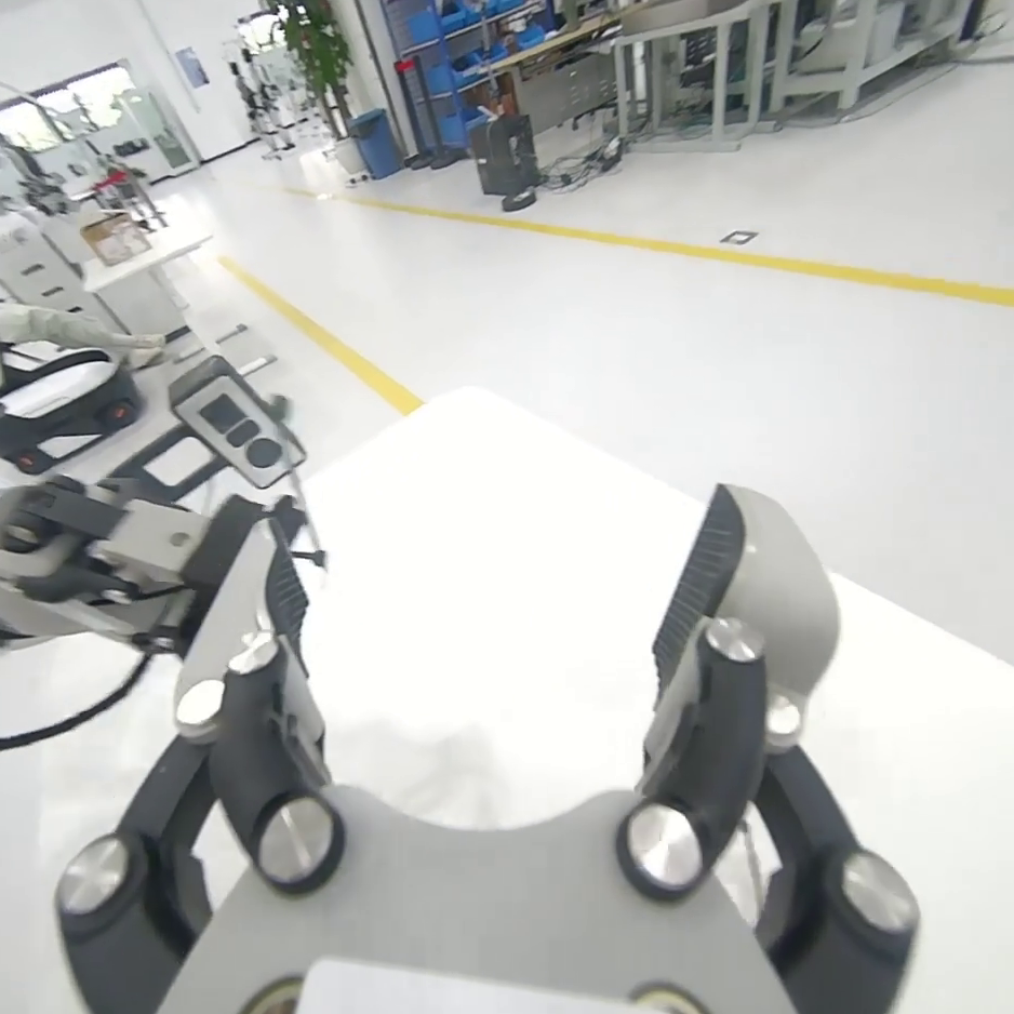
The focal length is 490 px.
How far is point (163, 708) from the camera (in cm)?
43.4
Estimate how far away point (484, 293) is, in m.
2.537
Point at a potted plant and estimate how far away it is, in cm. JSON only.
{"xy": [308, 34], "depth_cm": 427.5}
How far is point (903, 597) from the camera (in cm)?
98.6
